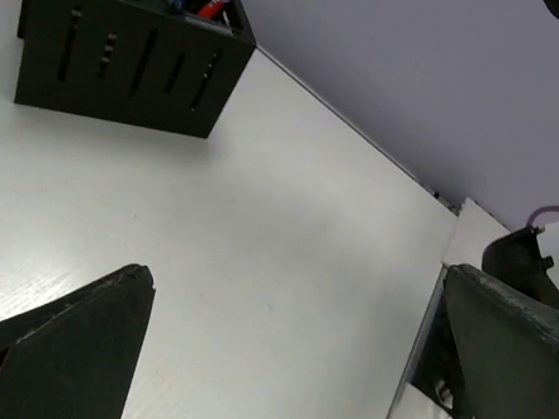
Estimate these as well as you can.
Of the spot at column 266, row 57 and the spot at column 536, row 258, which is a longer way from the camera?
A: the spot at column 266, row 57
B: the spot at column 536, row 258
A
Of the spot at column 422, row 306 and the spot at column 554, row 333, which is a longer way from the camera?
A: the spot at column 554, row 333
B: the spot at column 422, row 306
B
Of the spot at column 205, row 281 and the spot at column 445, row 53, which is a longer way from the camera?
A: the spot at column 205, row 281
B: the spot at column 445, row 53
B
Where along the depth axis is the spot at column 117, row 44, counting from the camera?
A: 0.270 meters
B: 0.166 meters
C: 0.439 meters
C
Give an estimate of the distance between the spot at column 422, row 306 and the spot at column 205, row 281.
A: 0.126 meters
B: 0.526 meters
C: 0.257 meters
C
